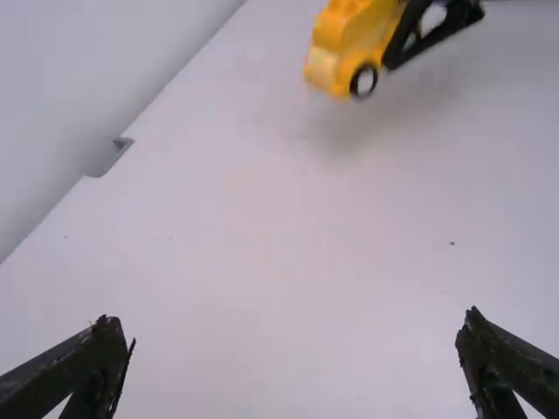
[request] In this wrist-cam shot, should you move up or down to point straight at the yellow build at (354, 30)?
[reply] Shift up.
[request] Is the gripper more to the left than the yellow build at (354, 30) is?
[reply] Yes
